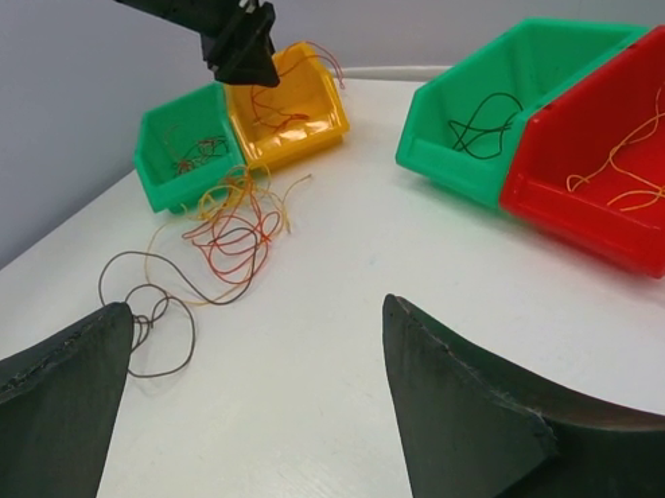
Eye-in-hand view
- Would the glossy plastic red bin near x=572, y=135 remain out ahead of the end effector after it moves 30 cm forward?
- no
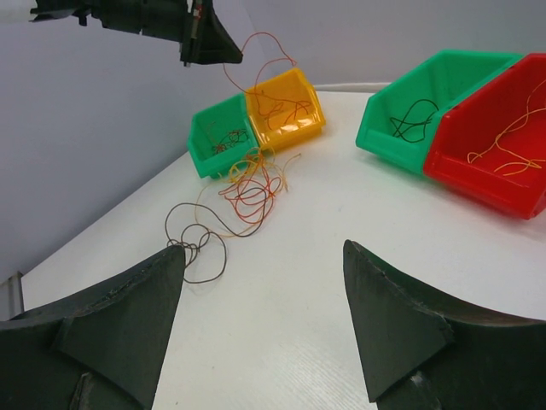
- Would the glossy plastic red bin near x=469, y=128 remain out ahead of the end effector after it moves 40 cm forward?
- no
